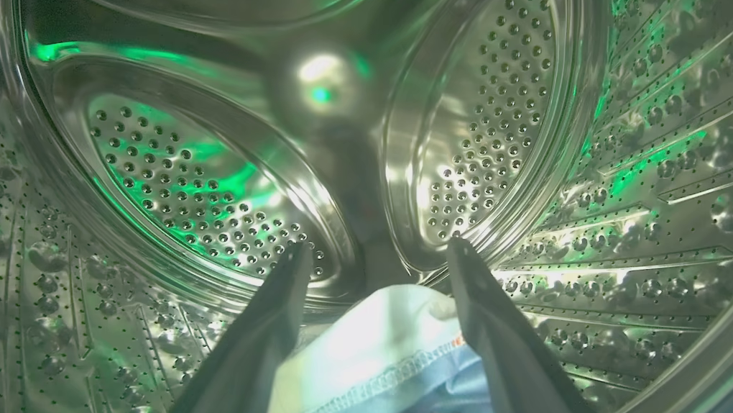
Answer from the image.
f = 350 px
How far back from the lens is point (62, 57)?
[A] 51.6 in
[B] 11.6 in
[C] 19.1 in
[D] 31.4 in
=> B
Camera distance of point (266, 91)?
[A] 12.3 in
[B] 22.7 in
=> A
Estimate how far from the lens point (296, 214) is.
[A] 13.3 in
[B] 7.1 in
=> A
the depth at point (211, 122)?
[A] 6.8 in
[B] 12.8 in
=> B
how far away is point (300, 21) from the camera in this shot
[A] 2.8 in
[B] 11.6 in
[C] 5.7 in
[D] 23.5 in
=> B
Say the depth of point (333, 39).
[A] 11.8 in
[B] 30.0 in
[C] 18.8 in
[D] 47.9 in
=> A
